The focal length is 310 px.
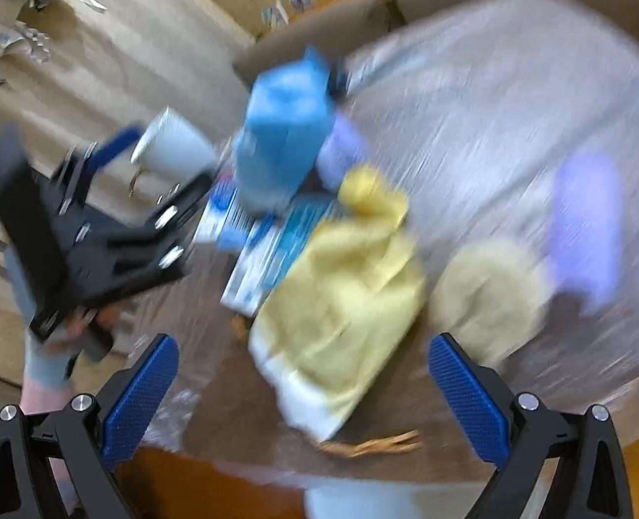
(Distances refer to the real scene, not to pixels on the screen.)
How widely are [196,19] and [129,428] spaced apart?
1.747 metres

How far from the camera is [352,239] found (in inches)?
6.28

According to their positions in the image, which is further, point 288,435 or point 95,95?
point 95,95

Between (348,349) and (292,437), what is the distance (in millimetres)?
86

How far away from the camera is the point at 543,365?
113 millimetres

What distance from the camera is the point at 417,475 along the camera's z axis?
0.126m

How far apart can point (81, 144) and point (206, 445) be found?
127.7cm

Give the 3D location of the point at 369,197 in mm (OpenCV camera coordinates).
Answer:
(29, -36, 172)

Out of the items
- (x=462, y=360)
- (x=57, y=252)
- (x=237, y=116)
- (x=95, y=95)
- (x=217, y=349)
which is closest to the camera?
(x=462, y=360)

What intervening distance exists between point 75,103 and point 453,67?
1.358m

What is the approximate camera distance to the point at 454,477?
115 millimetres

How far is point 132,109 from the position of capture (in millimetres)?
1027

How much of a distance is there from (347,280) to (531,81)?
219mm

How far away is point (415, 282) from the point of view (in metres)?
0.157

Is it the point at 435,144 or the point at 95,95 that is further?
the point at 95,95

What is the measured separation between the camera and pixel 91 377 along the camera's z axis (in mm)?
1210

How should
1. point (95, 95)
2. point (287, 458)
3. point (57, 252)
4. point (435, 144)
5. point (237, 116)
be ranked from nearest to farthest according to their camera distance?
point (57, 252), point (287, 458), point (435, 144), point (95, 95), point (237, 116)

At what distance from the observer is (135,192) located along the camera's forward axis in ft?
3.720

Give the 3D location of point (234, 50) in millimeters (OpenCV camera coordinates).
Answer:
(-448, -1139, 1320)

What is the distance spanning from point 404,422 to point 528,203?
0.144 m

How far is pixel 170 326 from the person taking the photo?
0.316 m

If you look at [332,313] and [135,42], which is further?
[135,42]

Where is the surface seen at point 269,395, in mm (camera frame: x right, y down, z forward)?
(-36, 99, 202)
